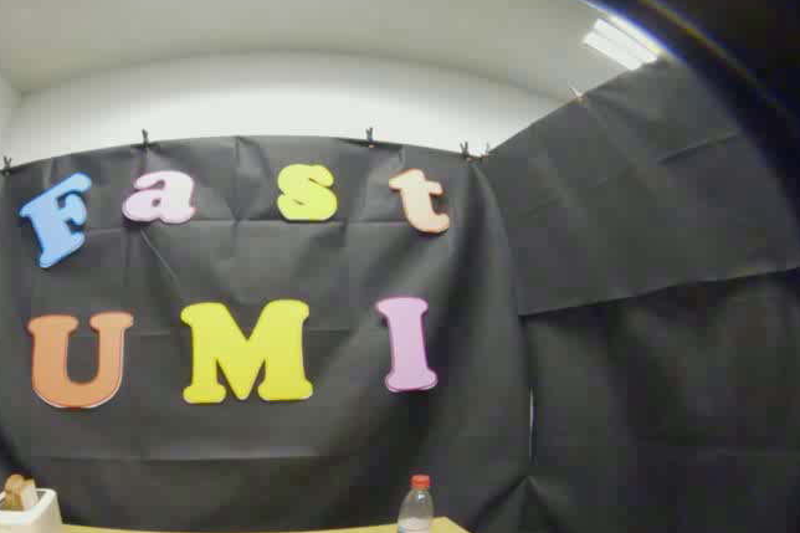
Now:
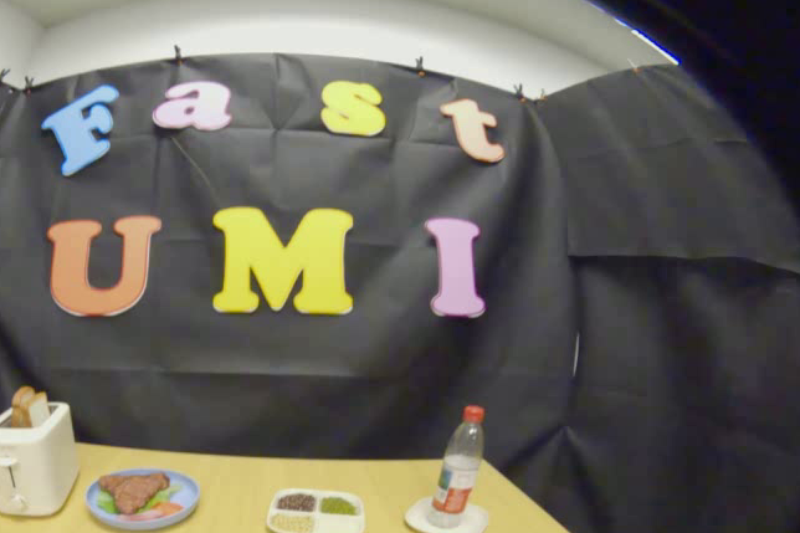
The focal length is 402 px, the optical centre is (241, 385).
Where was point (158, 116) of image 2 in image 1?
[127, 208]
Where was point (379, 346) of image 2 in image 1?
[339, 426]
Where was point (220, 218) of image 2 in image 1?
[187, 313]
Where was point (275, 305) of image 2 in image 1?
[240, 394]
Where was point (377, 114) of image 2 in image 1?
[329, 197]
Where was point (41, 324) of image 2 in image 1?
[25, 415]
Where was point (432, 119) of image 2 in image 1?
[381, 196]
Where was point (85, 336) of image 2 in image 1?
[66, 427]
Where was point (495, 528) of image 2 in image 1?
out of view
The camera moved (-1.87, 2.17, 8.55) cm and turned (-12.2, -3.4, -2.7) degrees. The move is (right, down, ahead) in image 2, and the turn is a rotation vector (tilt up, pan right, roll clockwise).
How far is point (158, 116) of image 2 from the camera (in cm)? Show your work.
Same point in image 1: (127, 208)
Lens distortion: too large to triangulate
Estimated depth ≈ 84.2 cm
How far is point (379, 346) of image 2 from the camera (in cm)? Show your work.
Same point in image 1: (339, 426)
Lens distortion: too large to triangulate
Estimated depth ≈ 95.3 cm
